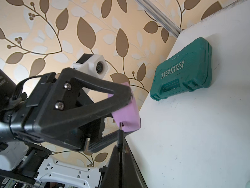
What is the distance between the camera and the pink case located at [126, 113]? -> 11.3 cm
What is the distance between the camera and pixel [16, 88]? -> 14.0 cm
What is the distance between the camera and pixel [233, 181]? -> 21.2 cm
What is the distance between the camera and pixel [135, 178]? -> 6.5 cm
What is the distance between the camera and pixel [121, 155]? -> 8.2 cm
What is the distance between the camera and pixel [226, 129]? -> 25.6 cm
